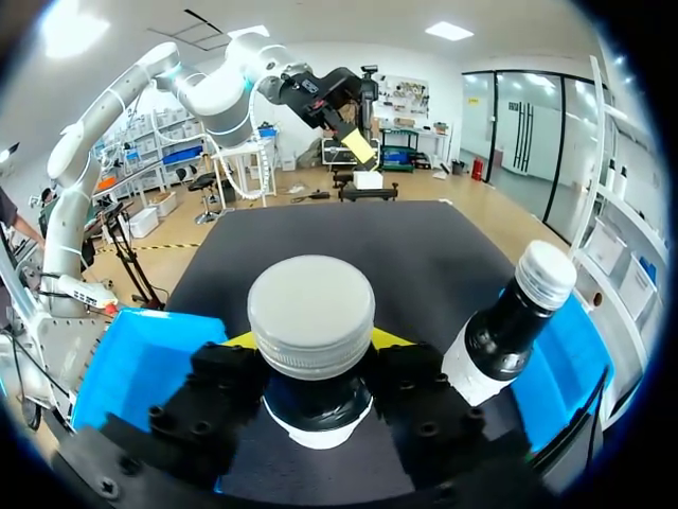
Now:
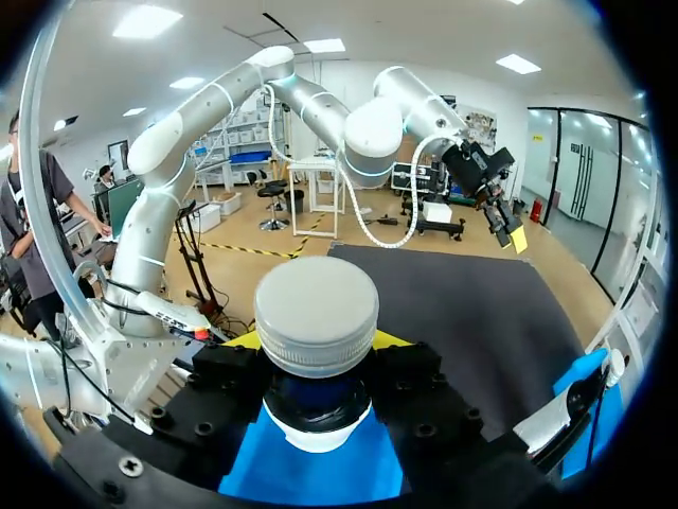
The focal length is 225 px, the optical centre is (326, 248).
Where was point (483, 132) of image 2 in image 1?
[415, 99]
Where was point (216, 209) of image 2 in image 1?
[153, 211]
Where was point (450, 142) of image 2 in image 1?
[278, 79]
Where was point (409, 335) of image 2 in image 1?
hidden
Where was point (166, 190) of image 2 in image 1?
[77, 187]
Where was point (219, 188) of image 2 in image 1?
[156, 191]
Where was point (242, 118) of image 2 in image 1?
[171, 117]
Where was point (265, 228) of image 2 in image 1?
[201, 222]
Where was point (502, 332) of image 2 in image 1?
[398, 268]
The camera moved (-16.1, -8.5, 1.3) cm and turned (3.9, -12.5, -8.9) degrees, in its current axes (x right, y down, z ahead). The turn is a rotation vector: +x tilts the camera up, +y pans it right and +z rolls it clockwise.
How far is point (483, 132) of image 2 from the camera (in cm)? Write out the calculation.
Same point in image 1: (415, 99)
Lens distortion: too large to triangulate
Depth by eye ≈ 311.8 cm
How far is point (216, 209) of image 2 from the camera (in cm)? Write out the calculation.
Same point in image 1: (153, 211)
Lens distortion: too large to triangulate
Depth by eye ≈ 246.7 cm
